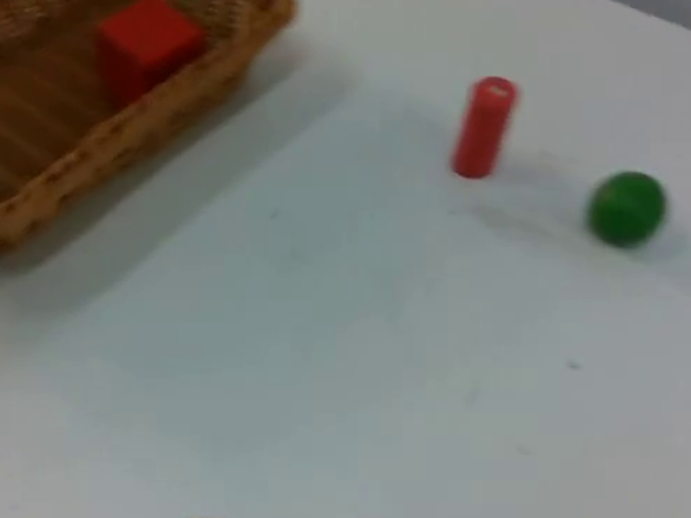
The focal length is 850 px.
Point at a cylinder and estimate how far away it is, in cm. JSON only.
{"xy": [482, 127], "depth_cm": 52.2}
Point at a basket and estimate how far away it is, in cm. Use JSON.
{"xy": [3, 225], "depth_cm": 45.4}
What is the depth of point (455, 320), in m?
0.485
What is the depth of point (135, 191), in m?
0.545
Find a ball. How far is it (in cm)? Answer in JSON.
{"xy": [627, 209], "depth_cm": 49.6}
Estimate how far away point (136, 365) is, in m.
0.464
